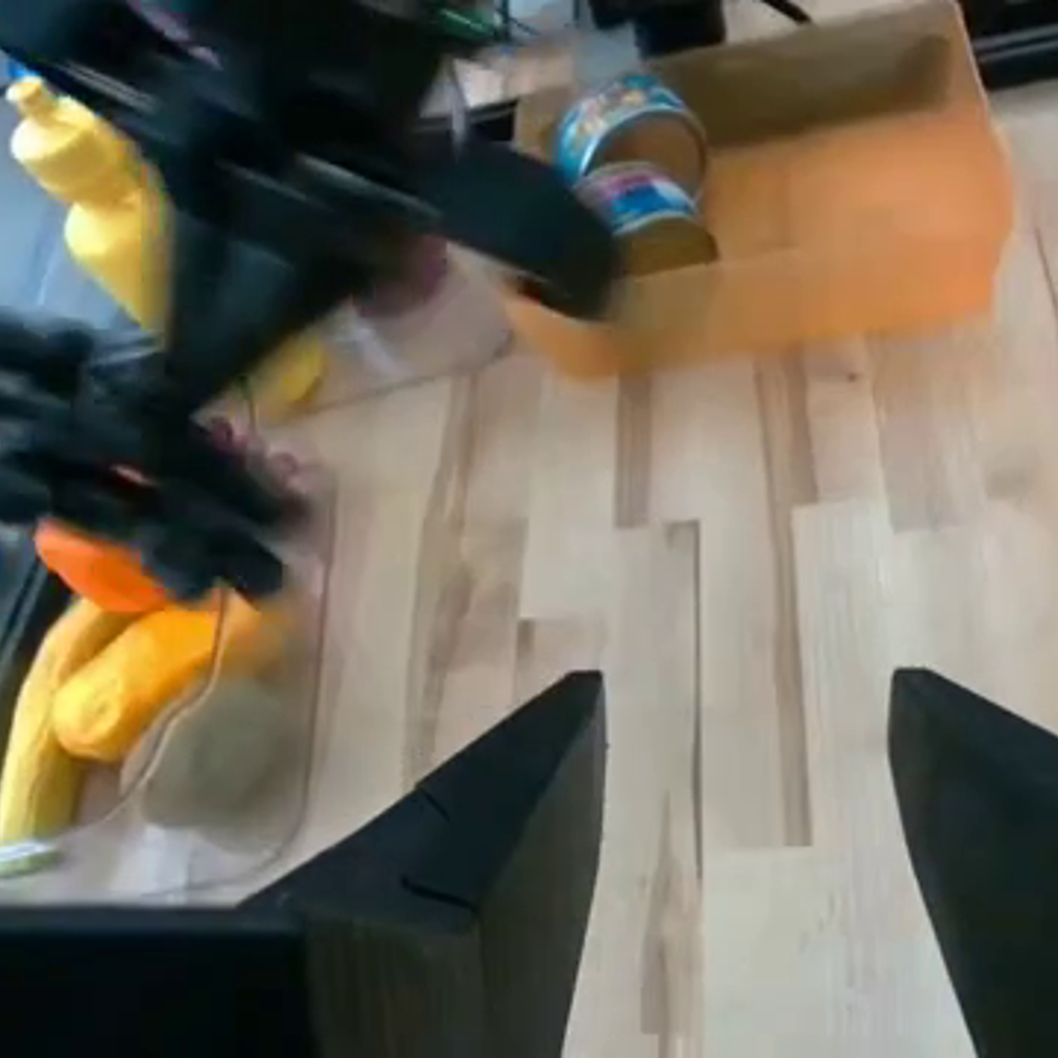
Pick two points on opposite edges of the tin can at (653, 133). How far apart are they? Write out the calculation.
Actual span: about 7.8 cm
Edges: (564, 121), (703, 141)
Apparent span = sqrt((703 - 564)^2 + (141 - 121)^2) = 140 px
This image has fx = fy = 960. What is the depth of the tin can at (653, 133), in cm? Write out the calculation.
Depth = focal length * actual span / apparent span = 960 * 7.8 / 140 = 53.5 cm
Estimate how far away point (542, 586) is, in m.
0.46
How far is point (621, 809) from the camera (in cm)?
38.7
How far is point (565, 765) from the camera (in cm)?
8.0
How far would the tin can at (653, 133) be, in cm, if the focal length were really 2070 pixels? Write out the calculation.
Depth = focal length * actual span / apparent span = 2070 * 7.8 / 140 = 115.3 cm
